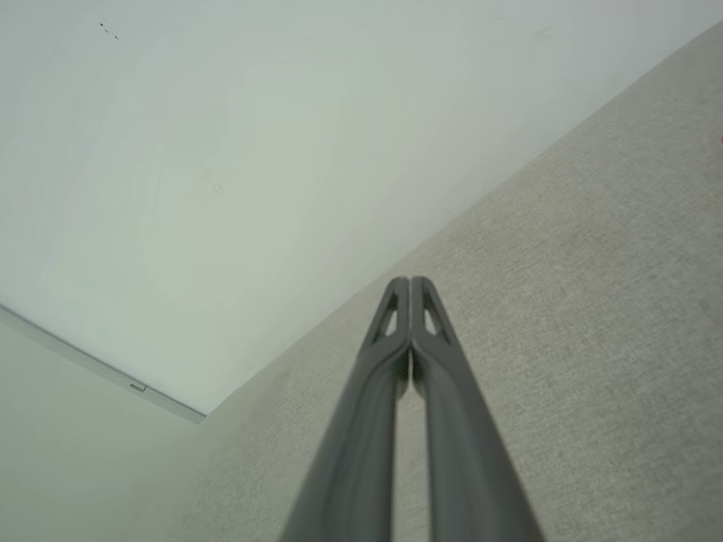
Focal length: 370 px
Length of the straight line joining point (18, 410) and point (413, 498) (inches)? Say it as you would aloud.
forty-two inches
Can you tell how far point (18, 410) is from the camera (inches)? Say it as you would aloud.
thirty-five inches
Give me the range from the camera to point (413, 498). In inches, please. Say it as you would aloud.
nine inches
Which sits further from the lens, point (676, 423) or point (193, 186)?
point (193, 186)
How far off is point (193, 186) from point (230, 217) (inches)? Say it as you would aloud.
three inches
